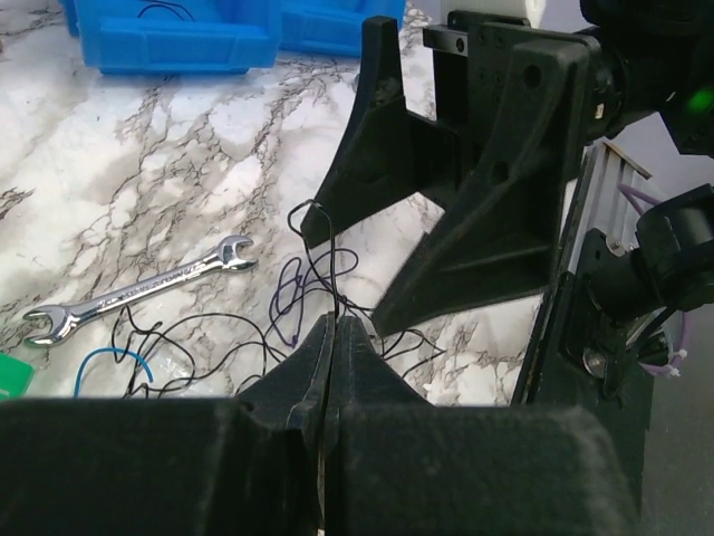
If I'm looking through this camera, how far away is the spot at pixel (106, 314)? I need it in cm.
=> 27.0 centimetres from the camera.
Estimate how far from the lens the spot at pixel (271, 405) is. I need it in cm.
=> The depth is 7.4 centimetres.
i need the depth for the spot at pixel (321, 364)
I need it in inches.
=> About 3.9 inches.
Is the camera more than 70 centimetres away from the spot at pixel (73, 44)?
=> No.
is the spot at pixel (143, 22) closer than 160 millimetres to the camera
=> No.
